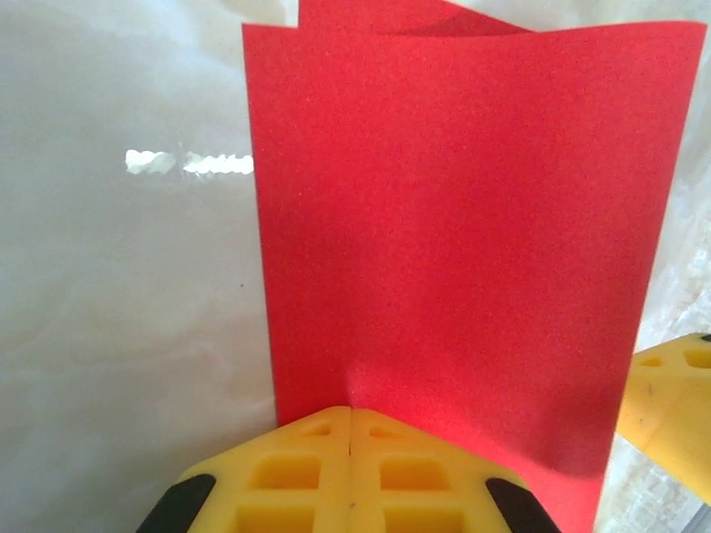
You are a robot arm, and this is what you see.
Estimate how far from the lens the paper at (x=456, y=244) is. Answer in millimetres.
93 mm.
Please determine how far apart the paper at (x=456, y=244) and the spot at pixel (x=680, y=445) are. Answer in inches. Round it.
Roughly 3 in in a straight line.
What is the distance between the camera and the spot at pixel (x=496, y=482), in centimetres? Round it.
Roughly 6 cm.
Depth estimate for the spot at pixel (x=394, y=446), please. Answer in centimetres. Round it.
7 cm.
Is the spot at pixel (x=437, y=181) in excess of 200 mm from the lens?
No
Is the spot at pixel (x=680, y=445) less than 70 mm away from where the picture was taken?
No
